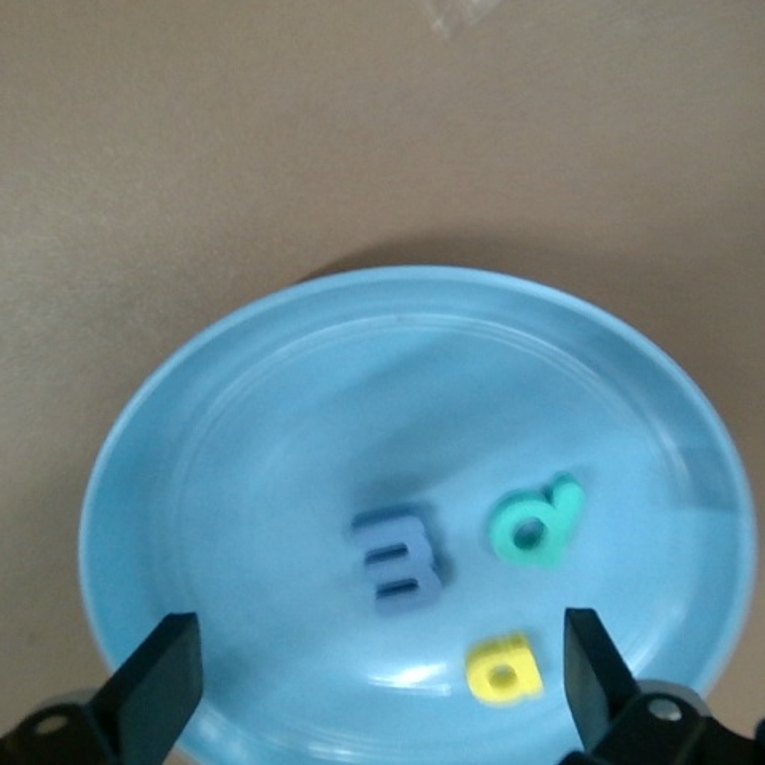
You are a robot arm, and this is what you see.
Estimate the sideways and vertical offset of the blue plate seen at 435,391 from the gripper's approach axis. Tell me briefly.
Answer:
Shift 1.4 cm to the right and 6.0 cm up.
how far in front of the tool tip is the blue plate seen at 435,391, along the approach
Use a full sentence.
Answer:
In the pointing direction, the distance still to close between the jaws and the blue plate seen at 435,391 is 2.4 cm.
